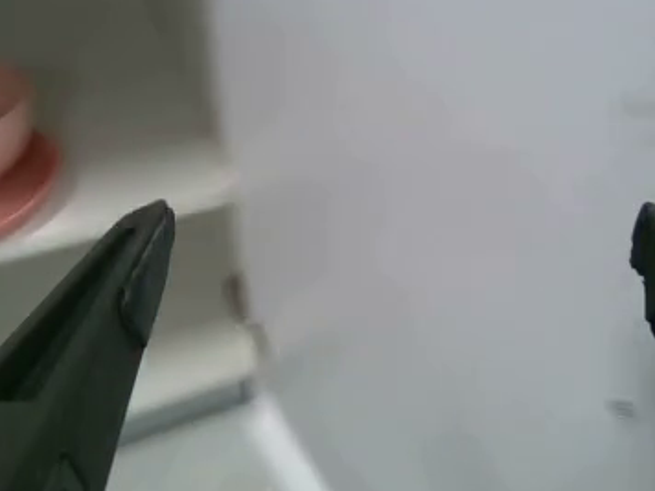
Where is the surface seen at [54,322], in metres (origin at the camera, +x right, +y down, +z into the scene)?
(-0.039, 0.011, 0.088)

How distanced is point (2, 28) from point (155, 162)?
12.18 inches

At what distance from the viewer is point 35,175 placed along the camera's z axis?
504 millimetres

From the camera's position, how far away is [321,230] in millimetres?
410

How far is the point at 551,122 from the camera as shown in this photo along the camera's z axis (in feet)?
0.66

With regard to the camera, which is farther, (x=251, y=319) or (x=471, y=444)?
(x=251, y=319)

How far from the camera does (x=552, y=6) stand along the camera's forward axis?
183 millimetres

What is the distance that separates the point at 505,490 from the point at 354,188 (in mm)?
187

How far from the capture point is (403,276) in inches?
13.07

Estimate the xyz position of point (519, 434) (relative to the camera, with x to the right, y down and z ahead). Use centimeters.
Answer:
(9.6, 9.4, 29.2)

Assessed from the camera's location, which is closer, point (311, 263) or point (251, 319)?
point (311, 263)

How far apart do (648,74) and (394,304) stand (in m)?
0.21

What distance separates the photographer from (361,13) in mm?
273

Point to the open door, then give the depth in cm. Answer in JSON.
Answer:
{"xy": [571, 162], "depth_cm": 20.0}

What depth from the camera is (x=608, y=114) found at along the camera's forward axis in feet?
0.59

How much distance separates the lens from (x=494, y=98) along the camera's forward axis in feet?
0.72

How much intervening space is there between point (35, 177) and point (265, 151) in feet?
0.66

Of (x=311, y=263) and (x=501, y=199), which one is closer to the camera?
(x=501, y=199)
